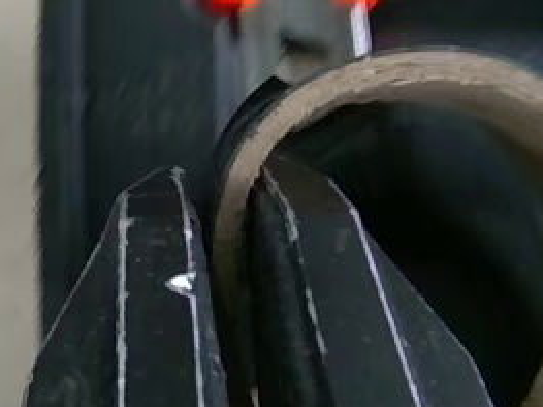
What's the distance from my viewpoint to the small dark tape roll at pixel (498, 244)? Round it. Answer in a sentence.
In camera coordinates, the small dark tape roll at pixel (498, 244) has a depth of 11 cm.

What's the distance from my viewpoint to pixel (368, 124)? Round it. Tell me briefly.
In camera coordinates, pixel (368, 124) has a depth of 11 cm.

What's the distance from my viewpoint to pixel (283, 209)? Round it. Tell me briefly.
In camera coordinates, pixel (283, 209) has a depth of 8 cm.

